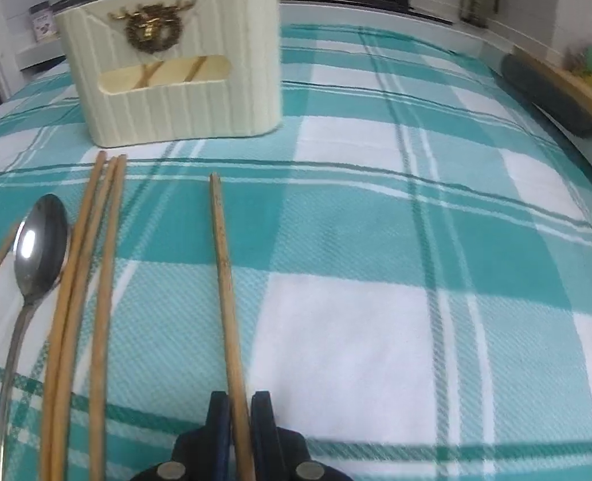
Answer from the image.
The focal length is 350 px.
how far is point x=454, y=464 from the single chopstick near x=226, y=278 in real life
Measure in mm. Straight line: 124 mm.
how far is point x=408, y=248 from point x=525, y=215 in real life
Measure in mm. Straight line: 115 mm.
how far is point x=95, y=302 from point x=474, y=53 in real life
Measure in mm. Straight line: 737 mm.
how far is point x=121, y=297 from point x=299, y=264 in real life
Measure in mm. Straight line: 85 mm.
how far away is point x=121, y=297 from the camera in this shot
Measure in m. It's about 0.146 m away.
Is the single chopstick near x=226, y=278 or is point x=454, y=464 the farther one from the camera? I think the single chopstick near x=226, y=278.
